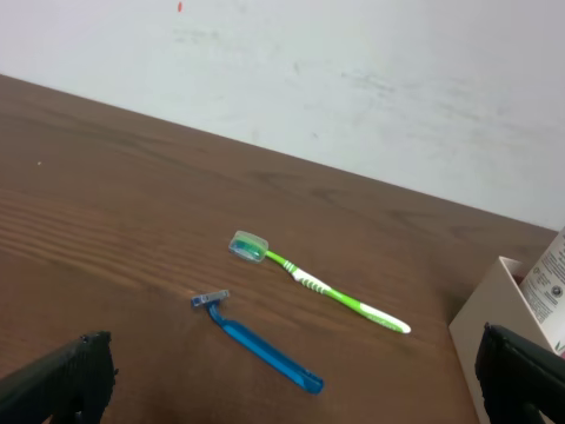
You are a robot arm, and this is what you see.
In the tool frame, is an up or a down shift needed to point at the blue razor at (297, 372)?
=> down
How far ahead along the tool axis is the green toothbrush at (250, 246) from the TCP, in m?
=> roughly 0.251 meters
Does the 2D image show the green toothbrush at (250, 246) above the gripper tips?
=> yes
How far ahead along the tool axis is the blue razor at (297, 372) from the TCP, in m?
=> roughly 0.127 meters
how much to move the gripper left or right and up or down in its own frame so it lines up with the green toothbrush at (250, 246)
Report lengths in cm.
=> left by 3.6 centimeters, then down by 12.2 centimeters
